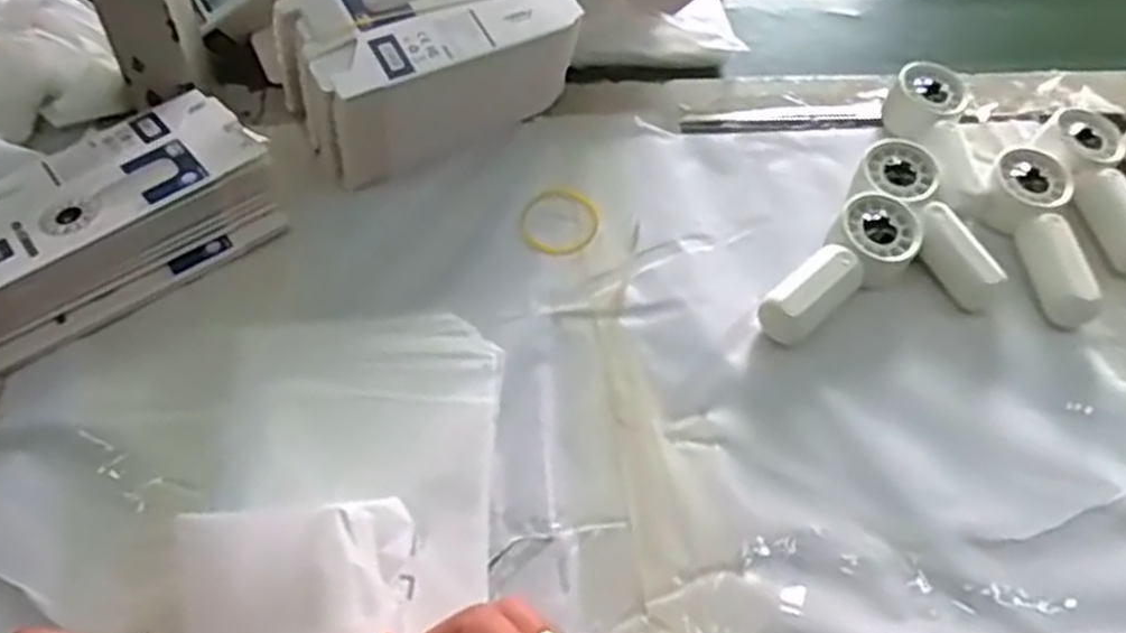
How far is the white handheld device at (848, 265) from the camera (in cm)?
50.3
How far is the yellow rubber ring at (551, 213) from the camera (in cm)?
53.9
